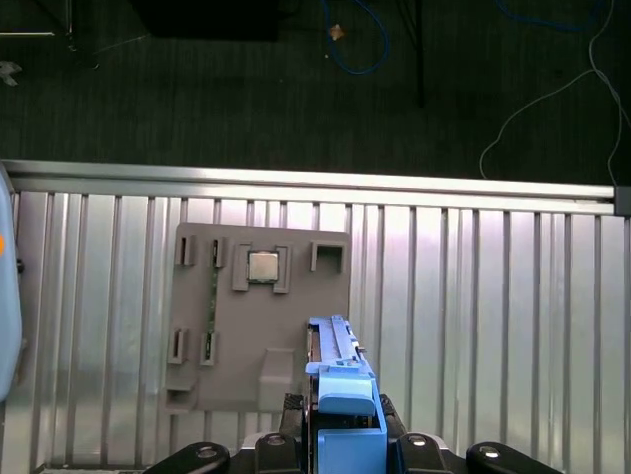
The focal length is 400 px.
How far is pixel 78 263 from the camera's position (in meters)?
0.463

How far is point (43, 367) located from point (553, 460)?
0.623 meters

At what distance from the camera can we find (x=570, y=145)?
4.421 ft

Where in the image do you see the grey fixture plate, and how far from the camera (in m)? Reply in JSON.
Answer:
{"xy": [261, 327], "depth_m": 0.461}

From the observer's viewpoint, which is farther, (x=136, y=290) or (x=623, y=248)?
(x=623, y=248)

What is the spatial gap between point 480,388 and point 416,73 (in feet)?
3.702

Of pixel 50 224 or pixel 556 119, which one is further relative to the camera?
pixel 556 119

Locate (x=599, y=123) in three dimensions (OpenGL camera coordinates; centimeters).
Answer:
(98.6, 39.4, -135.9)

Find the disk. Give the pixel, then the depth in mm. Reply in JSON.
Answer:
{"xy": [341, 380], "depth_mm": 125}

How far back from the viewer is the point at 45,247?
0.462 metres

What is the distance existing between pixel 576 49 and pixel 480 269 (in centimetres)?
133.0

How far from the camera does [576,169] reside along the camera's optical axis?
4.408 feet

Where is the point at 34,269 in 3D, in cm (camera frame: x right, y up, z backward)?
(-33.1, -3.8, -46.0)

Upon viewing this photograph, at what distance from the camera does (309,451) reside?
12.6 cm

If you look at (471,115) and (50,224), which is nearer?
(50,224)

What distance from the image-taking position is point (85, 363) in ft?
1.501

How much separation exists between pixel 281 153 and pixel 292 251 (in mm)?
880

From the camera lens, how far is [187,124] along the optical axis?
128.3cm

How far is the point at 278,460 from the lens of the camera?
0.098 meters
